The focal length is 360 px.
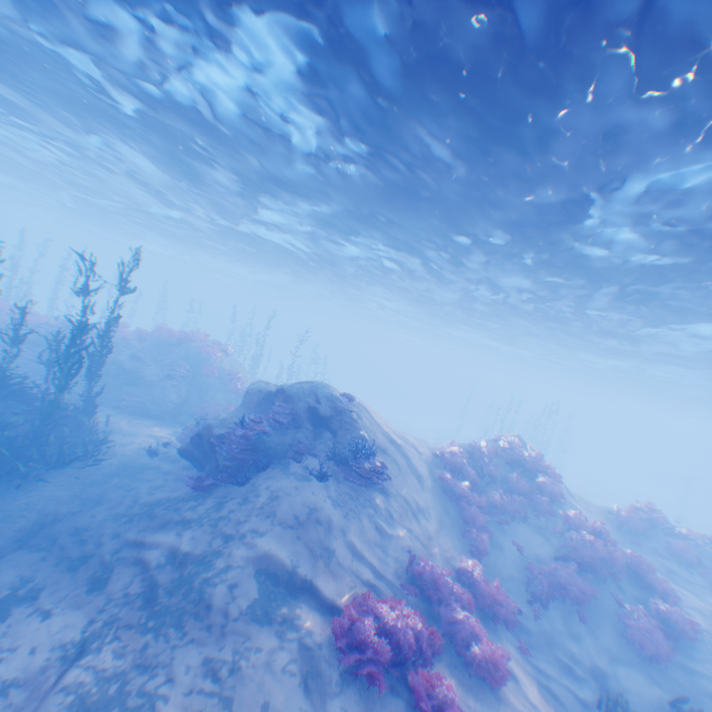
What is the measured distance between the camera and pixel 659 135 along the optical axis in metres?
8.05

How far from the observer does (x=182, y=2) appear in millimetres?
8381

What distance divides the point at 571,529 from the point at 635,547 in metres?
5.66

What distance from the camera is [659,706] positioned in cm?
961

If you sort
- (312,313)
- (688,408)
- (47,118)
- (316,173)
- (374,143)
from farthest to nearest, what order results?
(312,313) → (688,408) → (47,118) → (316,173) → (374,143)

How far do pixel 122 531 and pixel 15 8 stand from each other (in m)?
14.9

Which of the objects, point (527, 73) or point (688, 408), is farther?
point (688, 408)

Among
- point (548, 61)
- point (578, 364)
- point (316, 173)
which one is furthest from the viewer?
point (578, 364)

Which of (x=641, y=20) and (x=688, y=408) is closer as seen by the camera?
(x=641, y=20)

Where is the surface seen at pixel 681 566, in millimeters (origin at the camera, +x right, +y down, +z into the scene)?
(14246, 9247, 15791)

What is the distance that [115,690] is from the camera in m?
5.69

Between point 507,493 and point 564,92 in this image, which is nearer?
point 564,92

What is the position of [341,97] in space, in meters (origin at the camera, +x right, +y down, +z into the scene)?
(-0.39, -7.08, 9.86)

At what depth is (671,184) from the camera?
30.8ft

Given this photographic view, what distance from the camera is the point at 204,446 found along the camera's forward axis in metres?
11.7

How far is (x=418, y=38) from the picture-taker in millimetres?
7507

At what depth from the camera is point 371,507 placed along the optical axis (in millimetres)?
10595

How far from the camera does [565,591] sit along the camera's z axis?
38.2 feet

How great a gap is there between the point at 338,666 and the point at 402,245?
58.7ft

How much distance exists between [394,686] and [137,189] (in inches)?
1159

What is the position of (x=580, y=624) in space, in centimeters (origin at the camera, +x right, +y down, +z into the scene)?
(704, 847, 1131)

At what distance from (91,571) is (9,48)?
1714 centimetres

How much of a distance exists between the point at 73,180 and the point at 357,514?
32728mm
